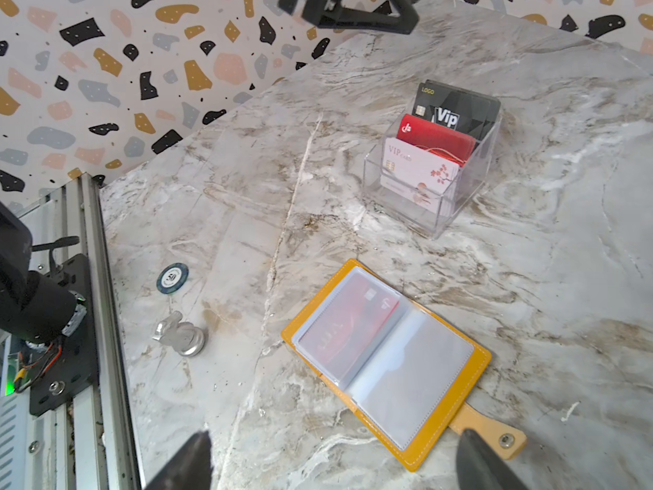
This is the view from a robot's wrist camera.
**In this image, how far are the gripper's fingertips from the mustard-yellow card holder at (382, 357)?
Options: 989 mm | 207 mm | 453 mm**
207 mm

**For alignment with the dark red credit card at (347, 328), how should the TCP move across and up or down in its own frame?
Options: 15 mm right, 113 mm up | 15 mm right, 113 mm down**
15 mm right, 113 mm down

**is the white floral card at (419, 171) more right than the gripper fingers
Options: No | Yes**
Yes

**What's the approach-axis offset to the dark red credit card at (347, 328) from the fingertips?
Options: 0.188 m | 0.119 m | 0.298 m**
0.188 m

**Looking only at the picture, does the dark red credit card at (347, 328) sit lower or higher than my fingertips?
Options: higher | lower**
higher

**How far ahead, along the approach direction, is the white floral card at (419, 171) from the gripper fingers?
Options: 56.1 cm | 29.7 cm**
29.7 cm

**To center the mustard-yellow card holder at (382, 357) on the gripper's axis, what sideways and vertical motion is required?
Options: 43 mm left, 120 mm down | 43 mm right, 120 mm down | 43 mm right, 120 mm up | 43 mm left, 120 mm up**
43 mm right, 120 mm down

